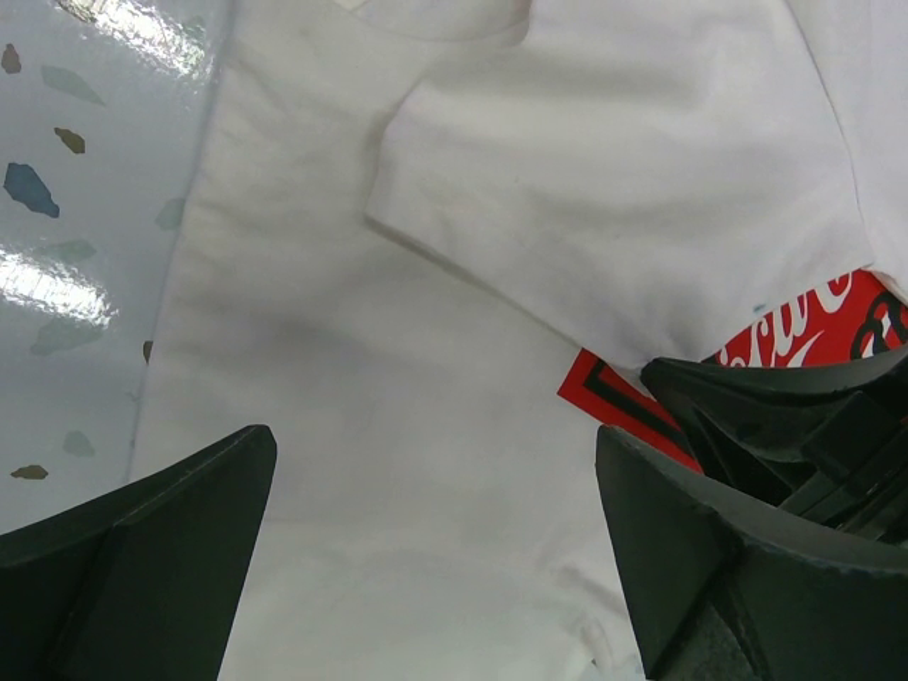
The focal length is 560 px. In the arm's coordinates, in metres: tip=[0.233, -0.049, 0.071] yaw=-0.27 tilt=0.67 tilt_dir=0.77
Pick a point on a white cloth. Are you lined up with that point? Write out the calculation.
White cloth: at (433, 546)
Going straight down, the gripper lands at: (374, 367)
Error right in the picture ≈ 0.022 m
Error up in the picture ≈ -0.084 m
Picture right, in the arm's axes = (cos(yaw), sin(yaw)) = (cos(-0.27), sin(-0.27)) = (0.964, -0.267)
Picture up, in the arm's axes = (-sin(yaw), cos(yaw)) = (0.267, 0.964)
Move = error right · picture right + error up · picture up = 0.022 · (0.964, -0.267) + (-0.084) · (0.267, 0.964) = (-0.001, -0.087) m
New position = tip + move = (0.233, -0.049) + (-0.001, -0.087) = (0.232, -0.136) m
Distance to move = √((-0.001)² + (-0.087)²) = 0.087 m
Lined up (within 0.02 m)? 0.087 ≥ 0.02, so no
